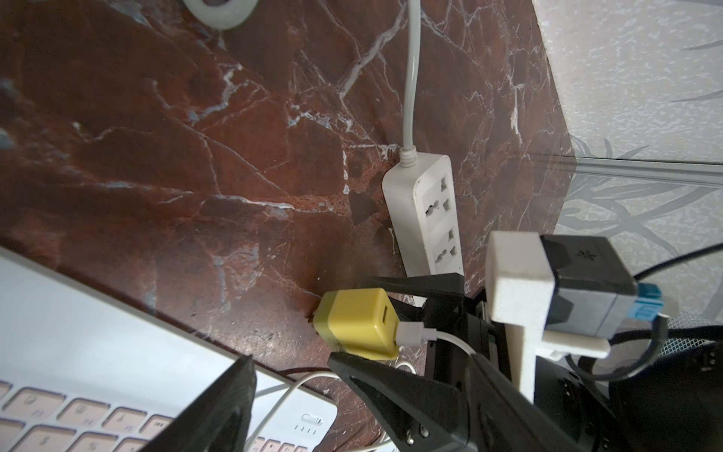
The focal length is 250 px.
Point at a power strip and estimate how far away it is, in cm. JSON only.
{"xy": [418, 187], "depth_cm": 17.8}
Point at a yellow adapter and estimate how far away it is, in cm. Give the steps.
Pixel: (355, 317)
Edge pixels: (313, 324), (397, 324)
Apparent span = 397 − 313 = 84 px
Actual span ≈ 5.4 cm
Distance = focal length × actual span ÷ apparent span = 250 × 5.4 ÷ 84 = 16.1 cm
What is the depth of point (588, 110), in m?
0.498
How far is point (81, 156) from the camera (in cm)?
9.4
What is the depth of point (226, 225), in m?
0.132
